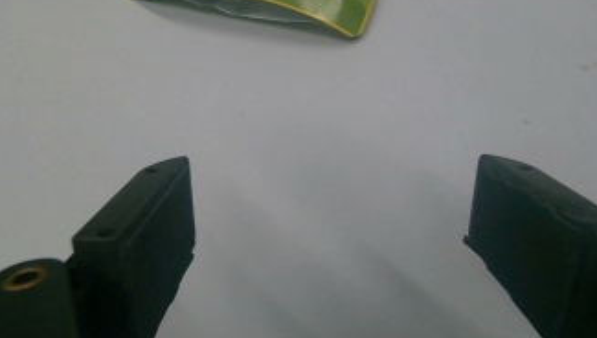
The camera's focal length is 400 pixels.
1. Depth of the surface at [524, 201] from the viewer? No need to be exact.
8cm, roughly.
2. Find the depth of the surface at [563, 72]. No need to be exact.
17cm or so.
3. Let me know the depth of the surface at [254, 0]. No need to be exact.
19cm.
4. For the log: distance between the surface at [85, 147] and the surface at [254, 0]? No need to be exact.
I'd say 10cm.
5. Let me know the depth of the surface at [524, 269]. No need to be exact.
It's roughly 8cm from the lens.
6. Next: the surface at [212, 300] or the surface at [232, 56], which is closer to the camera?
The surface at [212, 300] is the nearer one.
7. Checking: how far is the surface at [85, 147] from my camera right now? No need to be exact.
Close to 17cm.
